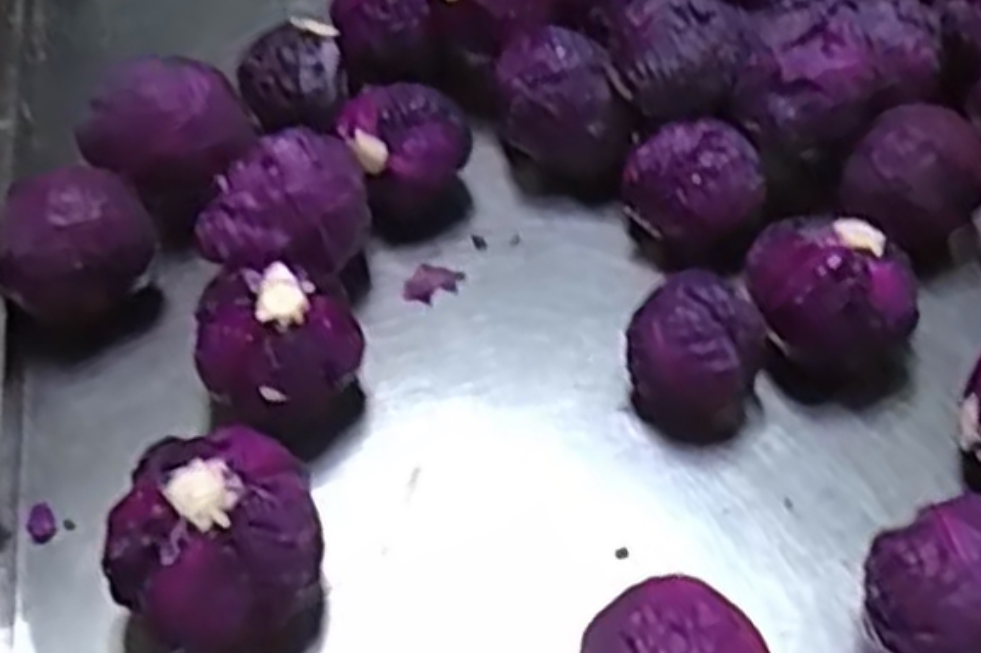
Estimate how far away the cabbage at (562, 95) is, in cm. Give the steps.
Edges: (560, 26), (561, 180)
Real size ≈ 12.6 cm
Apparent size = √((561 - 560)² + (180 - 26)²) = 154 px
Focal length ≈ 1160 px
Distance from the camera = focal length × real size / apparent size = 1160 × 12.6 / 154 = 94.9 cm
